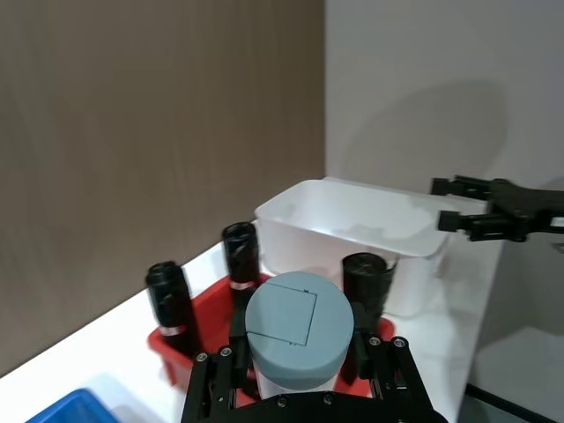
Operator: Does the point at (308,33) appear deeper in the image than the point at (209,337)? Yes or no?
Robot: Yes.
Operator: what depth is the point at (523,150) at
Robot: 74.0cm.
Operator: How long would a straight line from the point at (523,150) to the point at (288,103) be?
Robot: 53.1cm.
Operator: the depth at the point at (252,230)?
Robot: 43.1cm.
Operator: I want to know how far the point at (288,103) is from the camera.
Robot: 84.1cm.
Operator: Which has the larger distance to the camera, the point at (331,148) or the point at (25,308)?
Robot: The point at (331,148).
